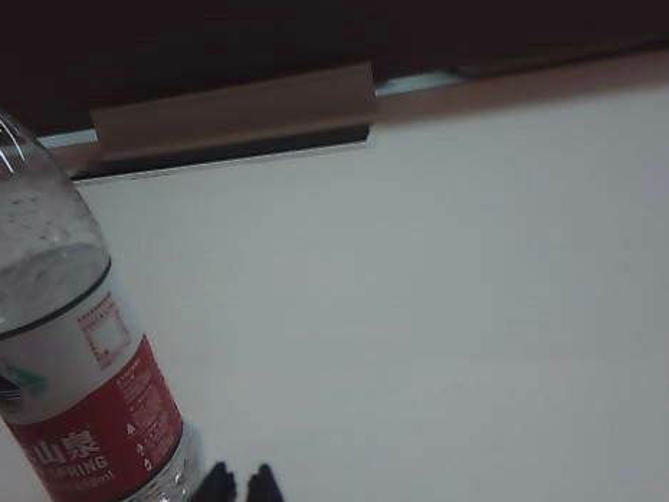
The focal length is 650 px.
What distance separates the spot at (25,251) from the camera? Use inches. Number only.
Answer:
8.8
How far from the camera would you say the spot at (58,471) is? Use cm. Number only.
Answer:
26.0
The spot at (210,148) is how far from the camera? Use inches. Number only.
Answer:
29.8
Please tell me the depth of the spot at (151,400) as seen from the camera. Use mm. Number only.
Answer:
275
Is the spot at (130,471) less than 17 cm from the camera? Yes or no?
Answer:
no
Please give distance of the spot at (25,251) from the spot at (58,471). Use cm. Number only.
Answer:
9.5
